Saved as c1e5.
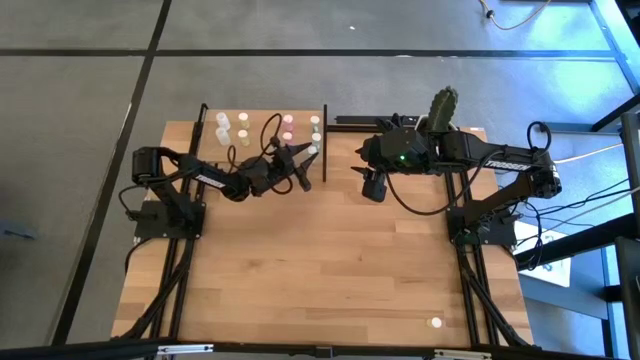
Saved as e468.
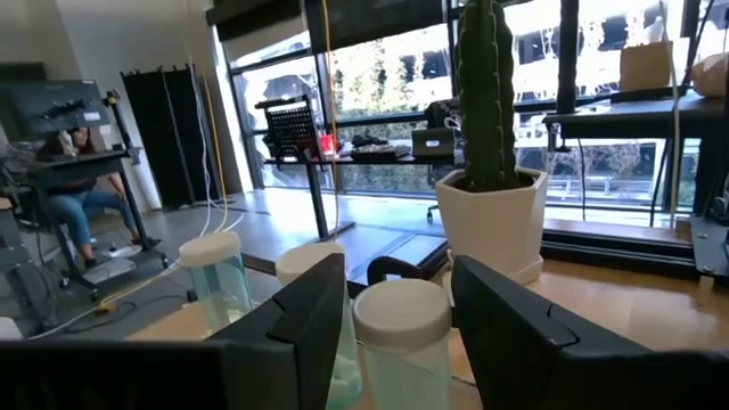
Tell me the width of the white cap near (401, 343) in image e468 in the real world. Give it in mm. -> 25 millimeters
